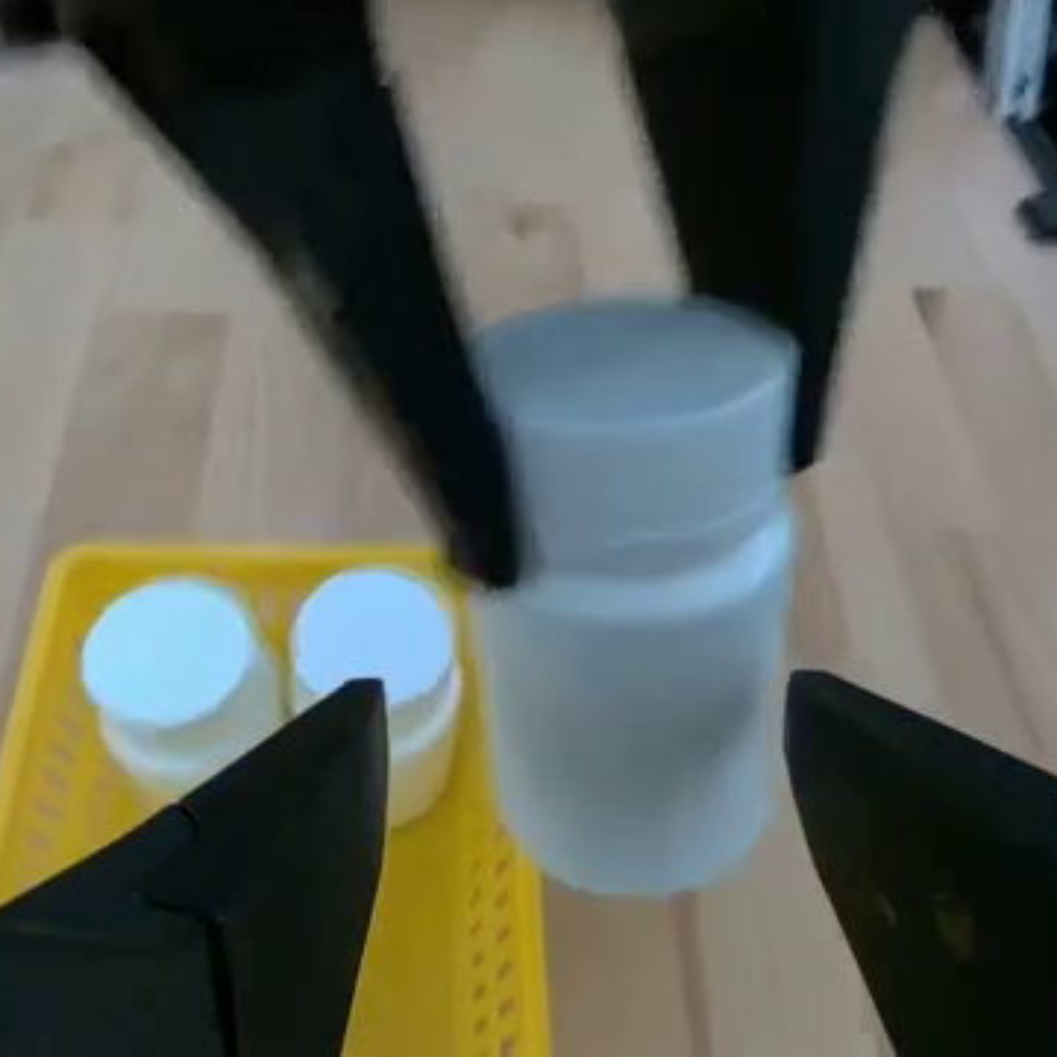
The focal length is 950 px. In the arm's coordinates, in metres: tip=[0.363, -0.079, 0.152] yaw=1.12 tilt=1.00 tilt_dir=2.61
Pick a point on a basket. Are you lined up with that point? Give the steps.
Basket: pixel (447, 996)
Going straight down, the gripper lands at: (580, 704)
Offset right in the image ≈ -0.003 m
Offset up in the image ≈ 0.001 m
Image right, in the arm's axes = (cos(yaw), sin(yaw)) = (cos(1.12), sin(1.12)) = (0.436, 0.900)
Image up, in the arm's axes = (-sin(yaw), cos(yaw)) = (-0.900, 0.436)
Move = offset right * image right + offset up * image up = -0.003 * (0.436, 0.900) + 0.001 * (-0.900, 0.436) = (-0.002, -0.002) m
Goal = tip + move = (0.363, -0.079) + (-0.002, -0.002) = (0.361, -0.081) m
Length of the move = sqrt((-0.002)^2 + (-0.002)^2) = 0.003 m
Lined up (within 0.02 m)? 0.003 < 0.02, so yes
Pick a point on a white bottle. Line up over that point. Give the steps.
White bottle: pixel (644, 386)
Going straight down, the gripper lands at: (580, 704)
Offset right in the image ≈ 0.002 m
Offset up in the image ≈ 0.020 m
Image right, in the arm's axes = (cos(yaw), sin(yaw)) = (cos(1.12), sin(1.12)) = (0.436, 0.900)
Image up, in the arm's axes = (-sin(yaw), cos(yaw)) = (-0.900, 0.436)
Move = offset right * image right + offset up * image up = 0.002 * (0.436, 0.900) + 0.020 * (-0.900, 0.436) = (-0.017, 0.011) m
Goal = tip + move = (0.363, -0.079) + (-0.017, 0.011) = (0.346, -0.068) m
Length of the move = sqrt((-0.017)^2 + 0.011^2) = 0.02025 m
Lined up before the move (within 0.02 m)? 0.02025 >= 0.02, so no
